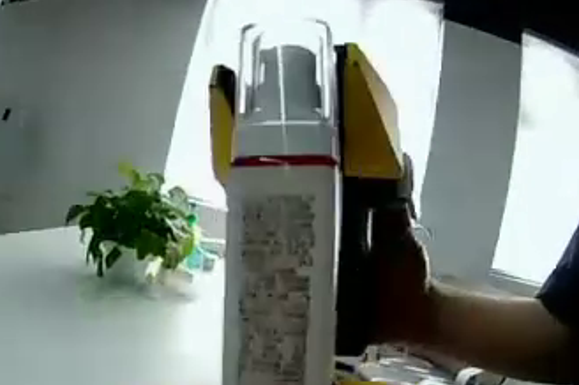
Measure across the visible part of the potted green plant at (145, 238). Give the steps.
Physical span ~ 31.2 cm
Endpoints: (106, 191), (171, 268)
Span in the image = sqrt((171 - 106)**2 + (268 - 191)**2) = 101 px
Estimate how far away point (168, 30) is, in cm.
260.6
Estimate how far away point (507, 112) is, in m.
2.115
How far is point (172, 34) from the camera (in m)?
2.601
